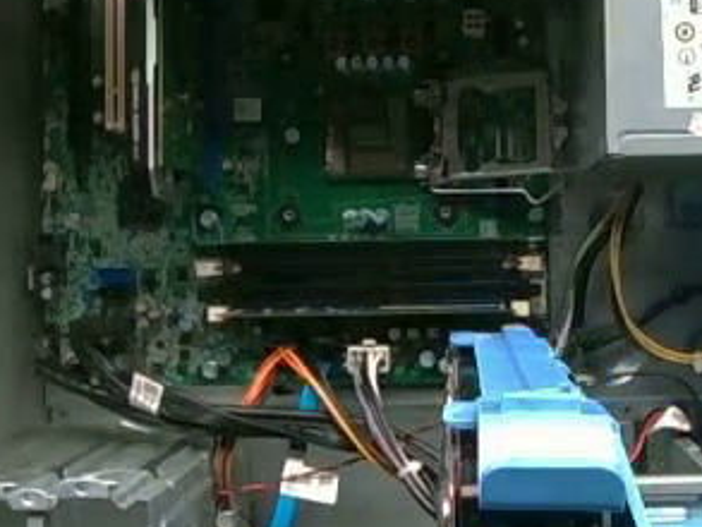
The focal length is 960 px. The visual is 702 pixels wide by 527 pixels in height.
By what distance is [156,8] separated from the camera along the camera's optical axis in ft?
1.312

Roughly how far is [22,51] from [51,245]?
9.3 centimetres

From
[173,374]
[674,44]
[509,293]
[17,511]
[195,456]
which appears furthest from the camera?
[173,374]

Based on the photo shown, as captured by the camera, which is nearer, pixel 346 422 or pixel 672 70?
pixel 672 70

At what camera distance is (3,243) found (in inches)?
17.79

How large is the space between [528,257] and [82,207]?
0.217 meters

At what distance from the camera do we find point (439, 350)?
451 millimetres

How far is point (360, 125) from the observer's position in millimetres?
459

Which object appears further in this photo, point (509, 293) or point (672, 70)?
point (509, 293)

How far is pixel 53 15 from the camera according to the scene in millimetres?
480

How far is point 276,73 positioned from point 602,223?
17.3cm

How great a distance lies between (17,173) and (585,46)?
10.65 inches

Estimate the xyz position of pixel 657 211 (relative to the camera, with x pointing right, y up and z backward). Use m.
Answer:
(0.150, 0.025, -0.450)

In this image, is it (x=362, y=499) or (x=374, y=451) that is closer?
(x=374, y=451)

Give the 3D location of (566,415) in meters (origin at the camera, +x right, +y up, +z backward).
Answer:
(0.028, -0.020, -0.123)

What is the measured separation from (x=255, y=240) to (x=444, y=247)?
0.302 ft

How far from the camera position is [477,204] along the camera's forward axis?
0.452 meters

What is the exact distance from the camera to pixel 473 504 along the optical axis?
11.5 centimetres

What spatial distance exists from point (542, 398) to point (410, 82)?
0.344 meters

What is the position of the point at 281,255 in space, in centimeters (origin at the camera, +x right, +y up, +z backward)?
(-3.2, 0.4, -45.9)

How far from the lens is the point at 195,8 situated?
1.450ft

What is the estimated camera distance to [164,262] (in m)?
0.475

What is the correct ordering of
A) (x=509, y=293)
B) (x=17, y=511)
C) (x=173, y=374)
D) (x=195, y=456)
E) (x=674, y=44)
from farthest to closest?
1. (x=173, y=374)
2. (x=509, y=293)
3. (x=195, y=456)
4. (x=17, y=511)
5. (x=674, y=44)
